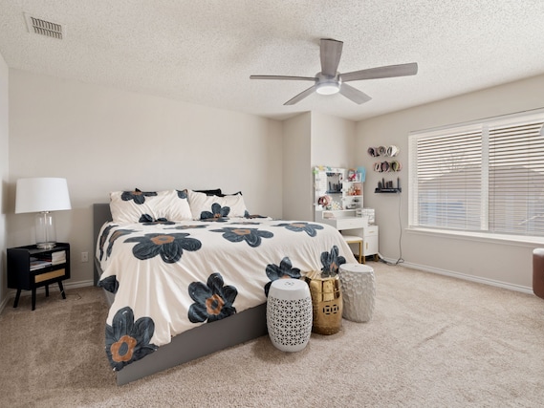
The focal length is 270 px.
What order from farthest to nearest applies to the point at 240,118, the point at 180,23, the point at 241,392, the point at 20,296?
the point at 240,118, the point at 20,296, the point at 180,23, the point at 241,392

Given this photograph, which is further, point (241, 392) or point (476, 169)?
point (476, 169)

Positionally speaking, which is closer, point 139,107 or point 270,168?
point 139,107

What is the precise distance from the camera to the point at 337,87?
2.46 metres

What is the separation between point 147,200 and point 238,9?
83.3 inches

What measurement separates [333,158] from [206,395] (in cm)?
382

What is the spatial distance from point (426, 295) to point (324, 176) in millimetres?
2199

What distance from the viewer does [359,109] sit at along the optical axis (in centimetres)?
416

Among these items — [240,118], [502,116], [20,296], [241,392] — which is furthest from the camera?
[240,118]

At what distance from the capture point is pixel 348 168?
4.75m

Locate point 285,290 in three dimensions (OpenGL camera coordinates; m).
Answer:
(0.08, -0.56, -1.76)

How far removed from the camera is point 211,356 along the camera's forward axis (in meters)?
1.73

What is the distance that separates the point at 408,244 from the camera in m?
4.11

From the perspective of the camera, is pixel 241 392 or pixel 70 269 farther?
pixel 70 269

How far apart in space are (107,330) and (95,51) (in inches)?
96.6

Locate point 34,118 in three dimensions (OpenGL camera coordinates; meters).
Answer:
(-2.55, 0.92, -2.87)

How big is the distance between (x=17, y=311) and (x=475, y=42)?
15.2 feet

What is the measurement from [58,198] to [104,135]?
1.03 meters

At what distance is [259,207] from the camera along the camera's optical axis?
458 cm

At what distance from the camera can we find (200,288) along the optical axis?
1.68m

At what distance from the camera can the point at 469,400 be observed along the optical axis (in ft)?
4.57

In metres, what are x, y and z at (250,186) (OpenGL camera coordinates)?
(-0.35, 0.28, -4.48)

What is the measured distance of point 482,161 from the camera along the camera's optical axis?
11.5 ft
